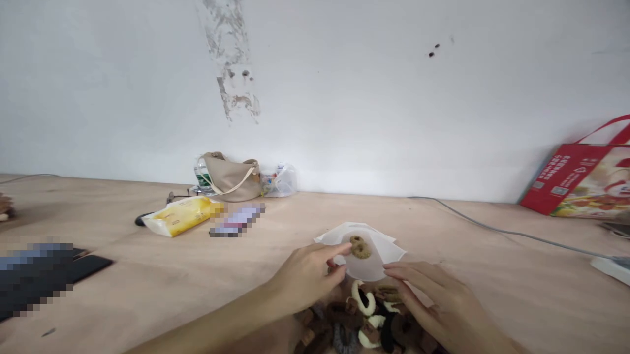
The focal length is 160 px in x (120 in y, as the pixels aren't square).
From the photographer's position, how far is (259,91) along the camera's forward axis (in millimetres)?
537

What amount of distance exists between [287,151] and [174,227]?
445mm

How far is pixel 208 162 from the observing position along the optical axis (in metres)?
0.53

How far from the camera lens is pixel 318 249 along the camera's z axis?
0.21 metres

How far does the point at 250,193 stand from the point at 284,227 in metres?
0.27

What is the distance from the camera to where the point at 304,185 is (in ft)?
2.19

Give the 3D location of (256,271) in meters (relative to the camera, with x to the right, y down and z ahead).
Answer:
(-0.127, 0.242, 0.299)

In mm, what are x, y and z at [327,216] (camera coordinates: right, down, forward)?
(15, 160, 478)

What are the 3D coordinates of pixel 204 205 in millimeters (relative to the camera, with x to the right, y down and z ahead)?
(-357, 116, 473)

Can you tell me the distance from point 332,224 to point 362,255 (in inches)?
8.03

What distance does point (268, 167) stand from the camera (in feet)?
2.09

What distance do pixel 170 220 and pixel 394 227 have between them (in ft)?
1.93

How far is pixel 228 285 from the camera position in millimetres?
268

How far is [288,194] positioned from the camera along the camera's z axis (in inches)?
24.07

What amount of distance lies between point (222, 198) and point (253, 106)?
0.47m

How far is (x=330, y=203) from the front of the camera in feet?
1.83

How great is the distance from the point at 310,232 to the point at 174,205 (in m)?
0.38

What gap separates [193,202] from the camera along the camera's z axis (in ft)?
1.50
